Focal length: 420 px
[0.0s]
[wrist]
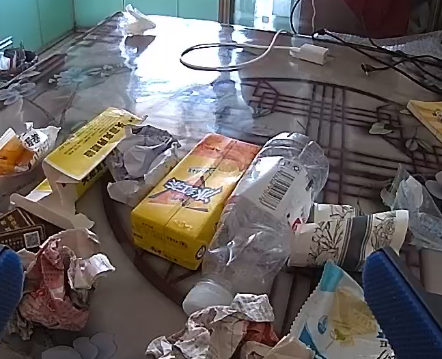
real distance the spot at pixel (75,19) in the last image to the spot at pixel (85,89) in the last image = 273.5 centimetres
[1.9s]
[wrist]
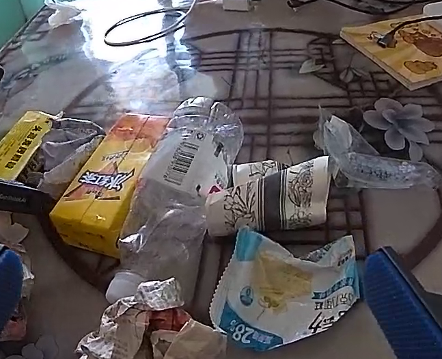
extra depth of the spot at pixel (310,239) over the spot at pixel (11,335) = 6.0 centimetres
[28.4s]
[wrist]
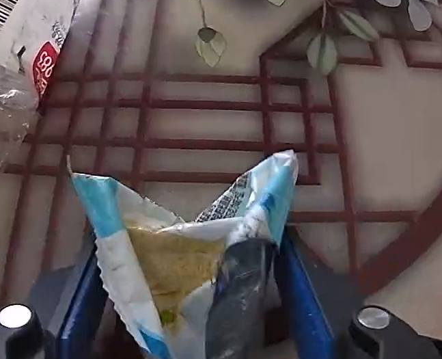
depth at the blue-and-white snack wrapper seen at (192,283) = 9.3 centimetres
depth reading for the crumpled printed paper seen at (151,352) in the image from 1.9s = 21.7 centimetres
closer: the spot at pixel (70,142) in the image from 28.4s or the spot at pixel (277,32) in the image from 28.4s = the spot at pixel (70,142) in the image from 28.4s
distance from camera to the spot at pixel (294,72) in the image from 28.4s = 17.4 centimetres
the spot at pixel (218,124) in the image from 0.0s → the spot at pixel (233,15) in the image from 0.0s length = 91.4 centimetres
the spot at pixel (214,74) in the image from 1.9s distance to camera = 48.9 centimetres
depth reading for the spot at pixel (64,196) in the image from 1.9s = 31.3 centimetres
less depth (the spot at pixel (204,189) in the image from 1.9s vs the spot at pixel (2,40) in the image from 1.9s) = the spot at pixel (204,189) in the image from 1.9s
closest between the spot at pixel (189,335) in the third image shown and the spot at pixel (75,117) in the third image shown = the spot at pixel (189,335) in the third image shown
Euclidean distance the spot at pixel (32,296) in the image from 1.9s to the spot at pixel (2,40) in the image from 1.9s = 278.1 centimetres
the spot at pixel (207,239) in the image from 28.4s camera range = 9.6 centimetres
